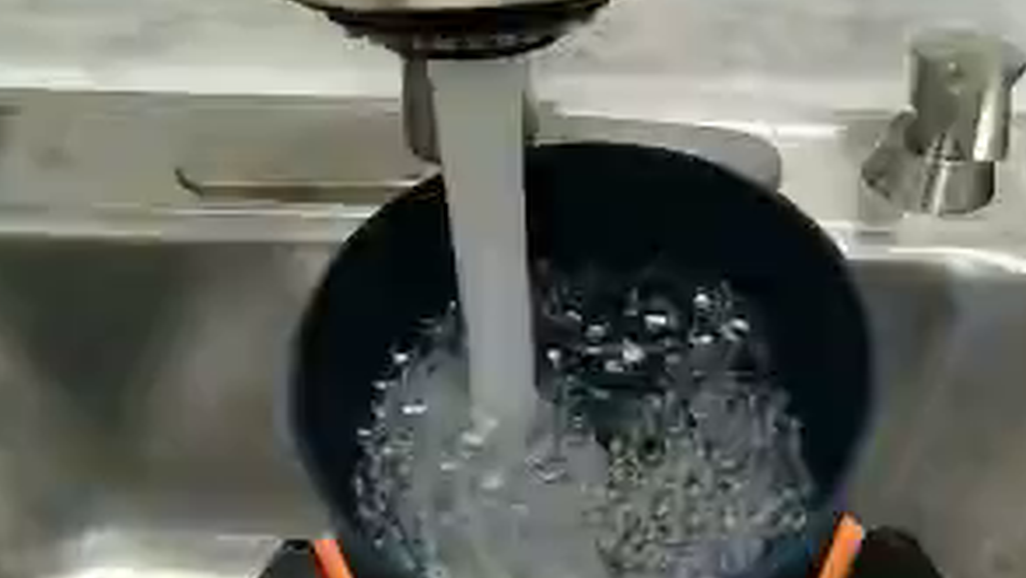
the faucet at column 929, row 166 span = 0.070 metres
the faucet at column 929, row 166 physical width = 0.043 metres
